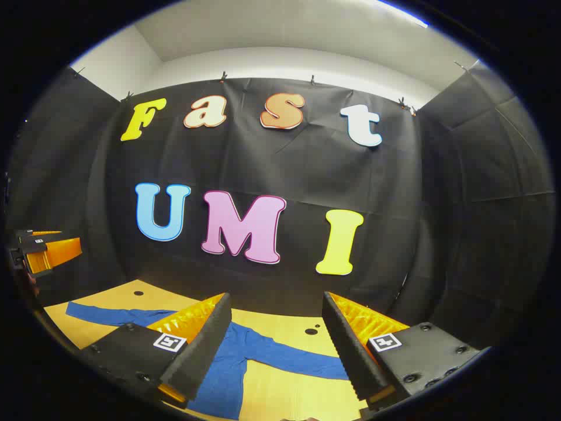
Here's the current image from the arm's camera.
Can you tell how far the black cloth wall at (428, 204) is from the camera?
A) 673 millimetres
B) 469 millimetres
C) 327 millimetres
A) 673 millimetres
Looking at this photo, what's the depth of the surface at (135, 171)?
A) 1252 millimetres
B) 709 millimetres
B) 709 millimetres
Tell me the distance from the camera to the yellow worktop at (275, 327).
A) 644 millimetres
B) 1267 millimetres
A) 644 millimetres
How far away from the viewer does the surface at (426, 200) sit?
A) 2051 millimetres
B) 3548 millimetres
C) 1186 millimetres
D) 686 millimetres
D) 686 millimetres
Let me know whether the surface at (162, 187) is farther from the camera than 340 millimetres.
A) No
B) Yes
B) Yes
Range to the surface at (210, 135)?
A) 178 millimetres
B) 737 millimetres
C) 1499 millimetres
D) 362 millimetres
B) 737 millimetres
